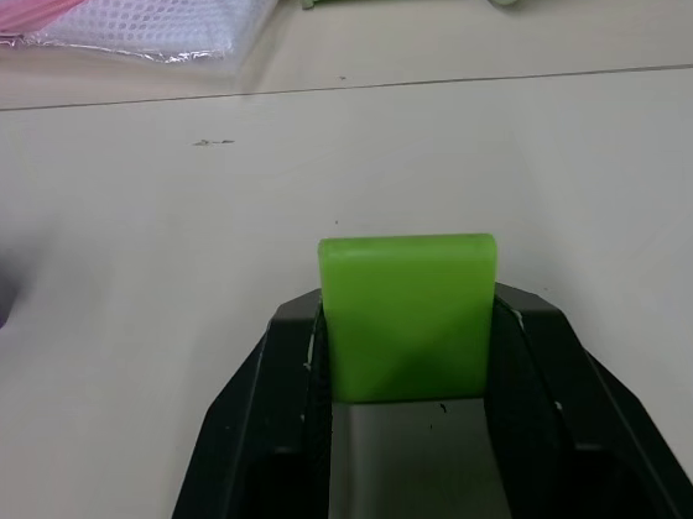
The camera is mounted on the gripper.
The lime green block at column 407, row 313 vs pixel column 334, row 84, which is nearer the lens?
The lime green block at column 407, row 313

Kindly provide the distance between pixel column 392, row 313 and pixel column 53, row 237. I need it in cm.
10.0cm

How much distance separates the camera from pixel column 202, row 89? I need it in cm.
17.8cm

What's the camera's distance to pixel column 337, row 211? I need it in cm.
12.8cm

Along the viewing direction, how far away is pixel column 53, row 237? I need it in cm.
12.9cm

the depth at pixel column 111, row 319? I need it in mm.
111mm

